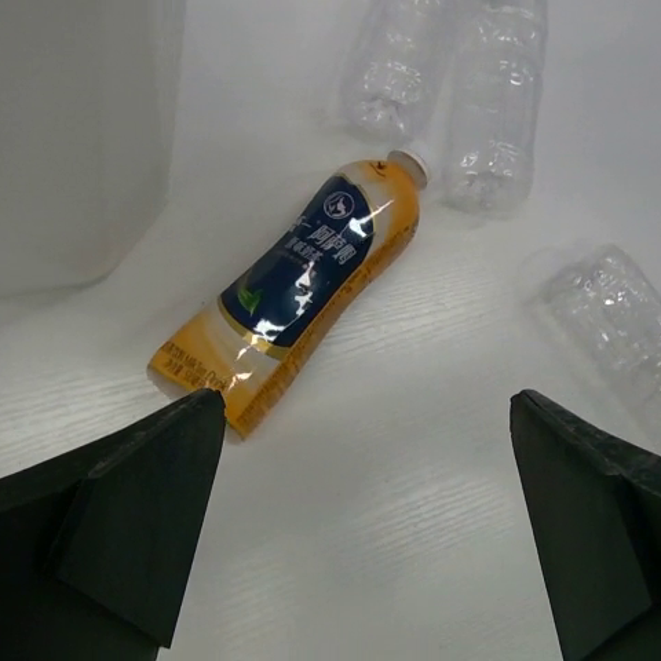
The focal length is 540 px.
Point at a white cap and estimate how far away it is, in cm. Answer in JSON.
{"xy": [413, 157], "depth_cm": 33.7}
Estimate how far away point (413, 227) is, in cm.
32.9
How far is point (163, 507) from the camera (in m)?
0.11
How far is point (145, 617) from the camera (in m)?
0.10
